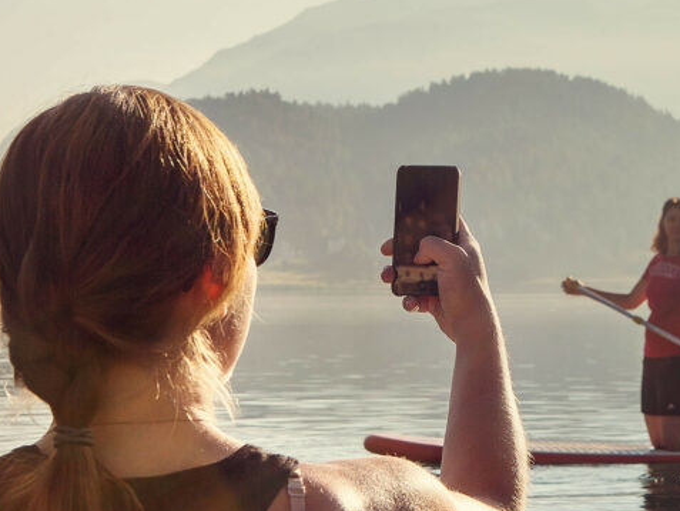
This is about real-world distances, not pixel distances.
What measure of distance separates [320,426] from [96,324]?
2069cm

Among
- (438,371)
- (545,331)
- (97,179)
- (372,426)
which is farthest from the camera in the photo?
(545,331)

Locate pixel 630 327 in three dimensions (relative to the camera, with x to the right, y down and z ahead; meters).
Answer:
(13.82, 3.45, 75.51)

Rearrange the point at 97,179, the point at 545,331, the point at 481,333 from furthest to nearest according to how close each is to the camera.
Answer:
1. the point at 545,331
2. the point at 481,333
3. the point at 97,179

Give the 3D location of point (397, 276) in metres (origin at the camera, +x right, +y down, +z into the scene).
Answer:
(0.09, 0.03, 2.52)

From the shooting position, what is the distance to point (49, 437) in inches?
74.5

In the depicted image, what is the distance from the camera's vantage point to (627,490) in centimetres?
1400

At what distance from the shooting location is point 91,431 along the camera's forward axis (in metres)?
1.85

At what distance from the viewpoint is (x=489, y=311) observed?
2.20 metres

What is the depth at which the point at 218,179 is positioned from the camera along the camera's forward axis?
6.07 ft

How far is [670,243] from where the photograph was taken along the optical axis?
15205mm

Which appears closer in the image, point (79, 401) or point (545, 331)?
point (79, 401)

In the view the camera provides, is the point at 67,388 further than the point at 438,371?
No

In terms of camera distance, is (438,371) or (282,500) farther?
(438,371)

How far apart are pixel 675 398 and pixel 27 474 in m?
14.3

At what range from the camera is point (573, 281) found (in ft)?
48.6

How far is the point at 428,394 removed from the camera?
97.9ft

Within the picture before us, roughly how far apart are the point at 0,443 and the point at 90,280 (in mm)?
18967

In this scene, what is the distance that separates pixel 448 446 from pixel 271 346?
53.8 m

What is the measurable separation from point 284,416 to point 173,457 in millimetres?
22292

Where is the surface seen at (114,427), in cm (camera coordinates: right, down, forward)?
(-25, 20, 187)

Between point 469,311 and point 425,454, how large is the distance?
1388 centimetres

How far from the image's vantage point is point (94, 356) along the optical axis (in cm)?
187
